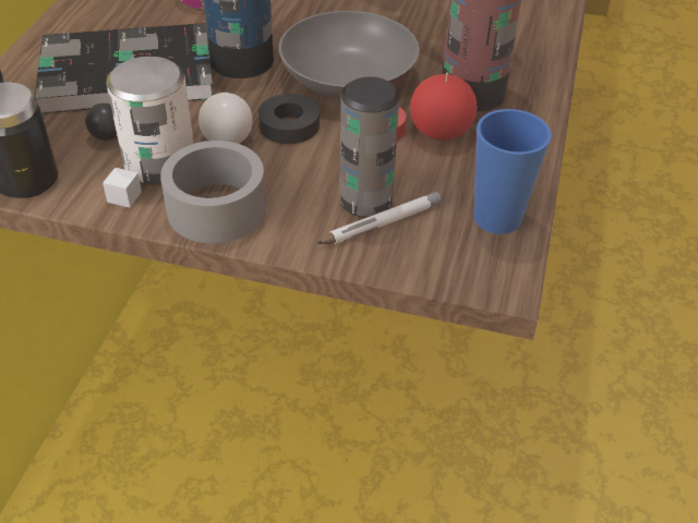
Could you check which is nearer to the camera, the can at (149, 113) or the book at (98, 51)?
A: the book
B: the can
B
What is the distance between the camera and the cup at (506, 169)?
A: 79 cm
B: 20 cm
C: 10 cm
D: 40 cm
A
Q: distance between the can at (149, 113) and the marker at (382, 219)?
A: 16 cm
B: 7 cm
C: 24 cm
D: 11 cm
C
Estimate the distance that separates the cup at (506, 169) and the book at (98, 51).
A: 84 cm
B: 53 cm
B
